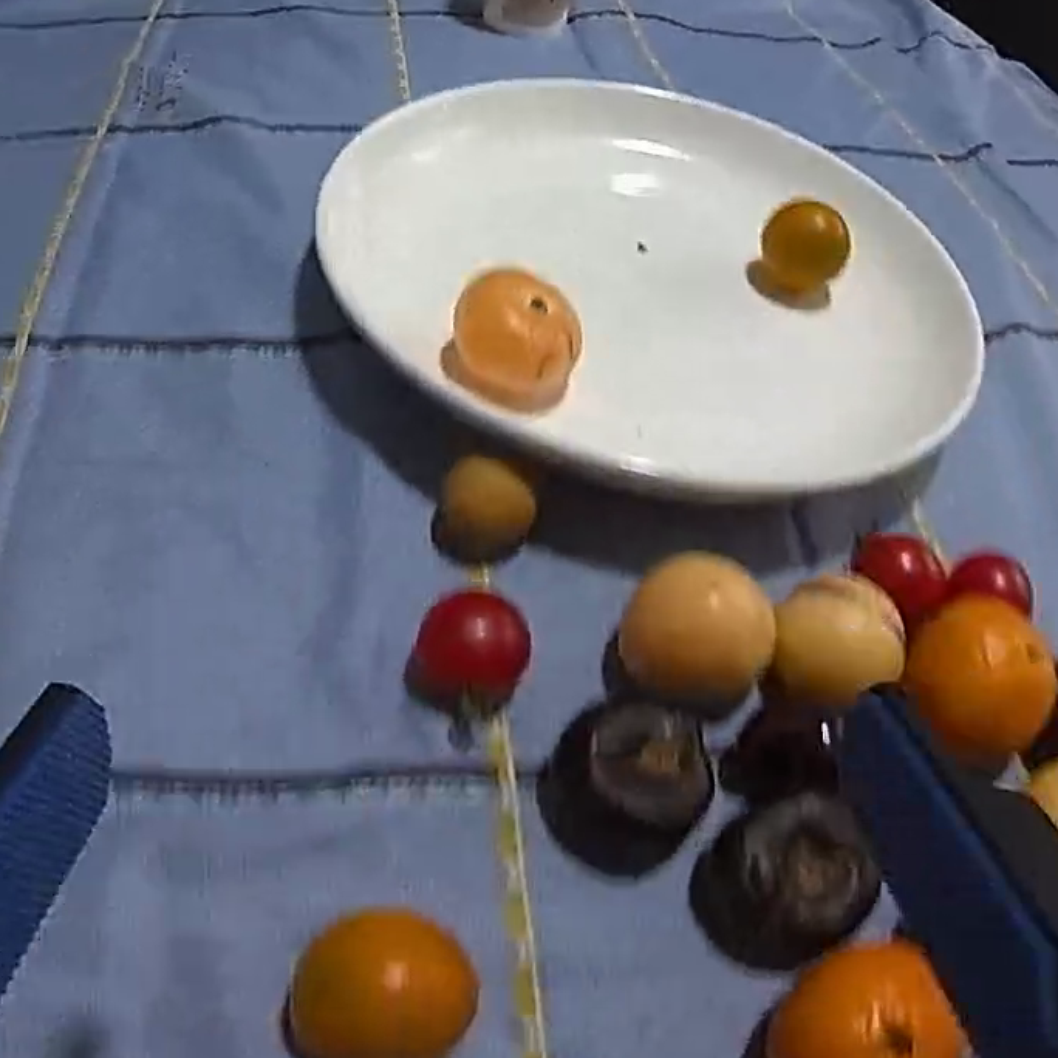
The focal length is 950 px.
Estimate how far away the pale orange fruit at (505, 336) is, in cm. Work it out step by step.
Actual size ≈ 4.2 cm
Edges: (453, 317), (578, 364)
Apparent size = sqrt((578 - 453)^2 + (364 - 317)^2) = 134 px
Distance from the camera = focal length * actual size / apparent size = 950 * 4.2 / 134 = 29.8 cm
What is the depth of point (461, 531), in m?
0.270
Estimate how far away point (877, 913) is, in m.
0.206
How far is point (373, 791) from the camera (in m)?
0.223
